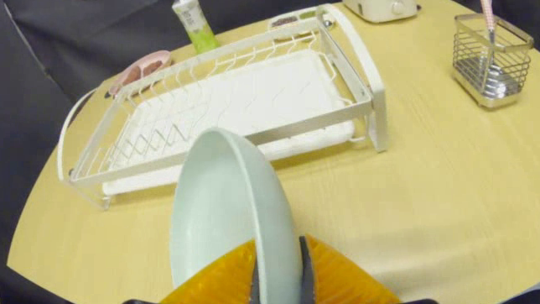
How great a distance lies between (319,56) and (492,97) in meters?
0.306

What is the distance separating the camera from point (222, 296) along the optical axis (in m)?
0.088

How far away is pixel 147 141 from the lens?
41.2 centimetres

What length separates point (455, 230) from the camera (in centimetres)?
18.8

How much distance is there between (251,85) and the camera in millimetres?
450

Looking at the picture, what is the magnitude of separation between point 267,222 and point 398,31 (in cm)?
58.9

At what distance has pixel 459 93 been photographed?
0.313 meters

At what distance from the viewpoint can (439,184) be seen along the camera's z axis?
229mm

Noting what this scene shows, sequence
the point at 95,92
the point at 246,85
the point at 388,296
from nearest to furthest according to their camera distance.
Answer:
the point at 388,296, the point at 246,85, the point at 95,92

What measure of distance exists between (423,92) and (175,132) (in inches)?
15.51

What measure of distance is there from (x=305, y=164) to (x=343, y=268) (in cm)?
21.0

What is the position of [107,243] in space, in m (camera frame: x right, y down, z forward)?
(-0.229, 0.151, 0.309)

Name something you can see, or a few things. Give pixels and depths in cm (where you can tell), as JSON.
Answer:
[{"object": "wooden table", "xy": [454, 194], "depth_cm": 21.4}, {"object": "pale green plate", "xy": [231, 219]}, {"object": "green tube", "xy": [193, 21], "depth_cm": 53.5}, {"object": "pink dish", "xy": [139, 70], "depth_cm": 68.6}, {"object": "pink-handled spoon", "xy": [485, 11], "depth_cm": 20.8}, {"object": "white wire dish rack", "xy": [244, 102]}]

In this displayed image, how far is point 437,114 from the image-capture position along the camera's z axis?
0.300 meters

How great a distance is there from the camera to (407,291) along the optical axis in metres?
0.165

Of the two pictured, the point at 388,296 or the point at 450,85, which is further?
the point at 450,85

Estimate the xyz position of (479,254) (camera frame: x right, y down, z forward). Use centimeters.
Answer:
(17.4, 10.6, 16.0)

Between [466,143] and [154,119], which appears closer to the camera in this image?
[466,143]
